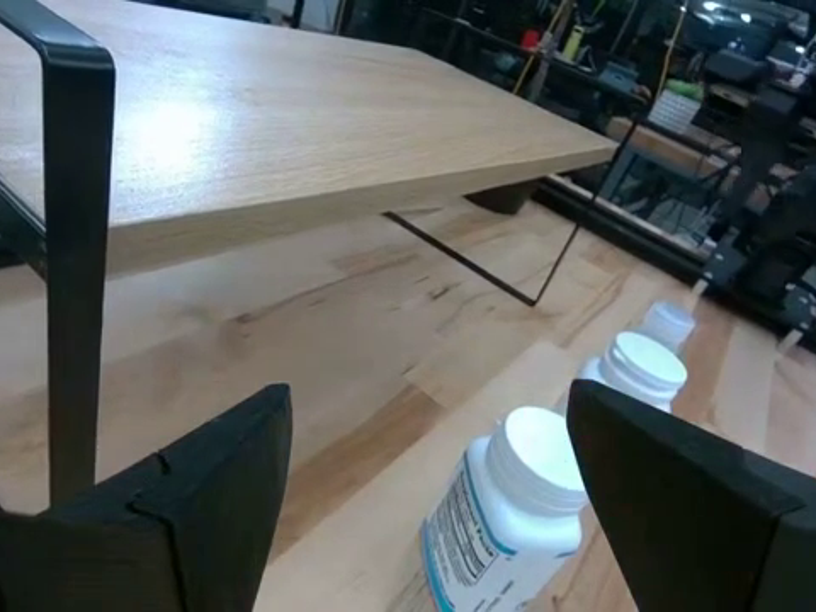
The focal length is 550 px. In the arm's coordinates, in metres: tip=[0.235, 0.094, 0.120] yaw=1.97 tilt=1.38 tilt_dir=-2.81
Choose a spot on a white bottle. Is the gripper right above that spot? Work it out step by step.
White bottle: at (510, 502)
Spot straight below the gripper: below the picture
Error right in the picture ≈ 0.062 m
Error up in the picture ≈ 0.047 m
Picture right, in the arm's axes = (cos(yaw), sin(yaw)) = (cos(1.97), sin(1.97)) = (-0.389, 0.921)
Picture up, in the arm's axes = (-sin(yaw), cos(yaw)) = (-0.921, -0.389)
Move = error right × picture right + error up × picture up = 0.062 × (-0.389, 0.921) + 0.047 × (-0.921, -0.389) = (-0.067, 0.039) m
Goal = tip + move = (0.235, 0.094) + (-0.067, 0.039) = (0.168, 0.133) m
Distance to move = √((-0.067)² + 0.039²) = 0.078 m
Lined up (within 0.02 m)? 0.078 ≥ 0.02, so no
